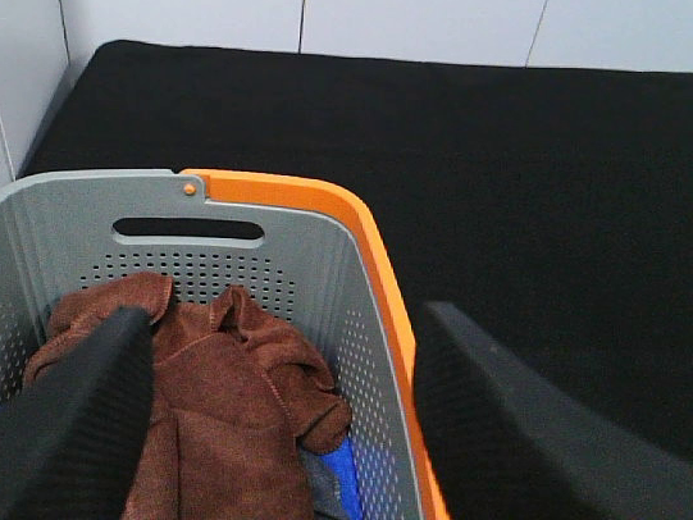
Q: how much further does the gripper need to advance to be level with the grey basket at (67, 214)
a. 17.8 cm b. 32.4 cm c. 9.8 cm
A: b.
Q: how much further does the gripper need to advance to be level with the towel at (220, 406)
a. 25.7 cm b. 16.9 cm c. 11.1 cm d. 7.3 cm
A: a.
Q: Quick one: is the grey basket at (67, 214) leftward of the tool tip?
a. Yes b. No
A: a.
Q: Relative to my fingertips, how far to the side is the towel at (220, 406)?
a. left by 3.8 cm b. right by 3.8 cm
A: a.
